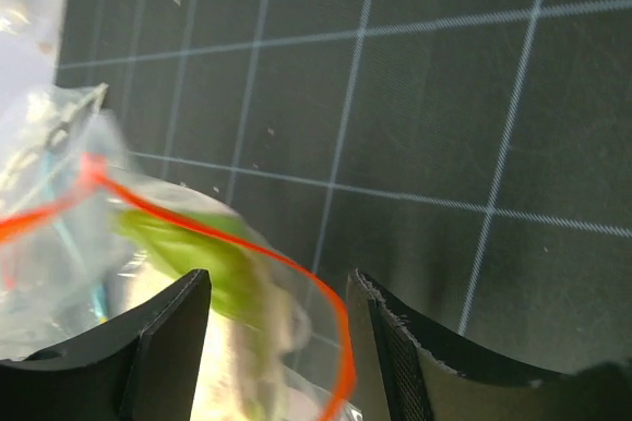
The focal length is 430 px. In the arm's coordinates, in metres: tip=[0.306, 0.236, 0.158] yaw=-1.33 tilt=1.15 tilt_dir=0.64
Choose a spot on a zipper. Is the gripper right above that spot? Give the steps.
Zipper: at (341, 350)
Spot straight below the gripper: (434, 282)
Error right in the picture ≈ -0.067 m
Error up in the picture ≈ -0.047 m
Picture right, in the arm's axes = (cos(yaw), sin(yaw)) = (cos(-1.33), sin(-1.33)) = (0.238, -0.971)
Picture up, in the arm's axes = (-sin(yaw), cos(yaw)) = (0.971, 0.238)
Move = error right * picture right + error up * picture up = -0.067 * (0.238, -0.971) + (-0.047) * (0.971, 0.238) = (-0.062, 0.054) m
Target = tip + move = (0.306, 0.236) + (-0.062, 0.054) = (0.244, 0.290) m
Distance to move = sqrt((-0.062)^2 + 0.054^2) = 0.082 m
Lined up (within 0.02 m)? 0.082 >= 0.02, so no
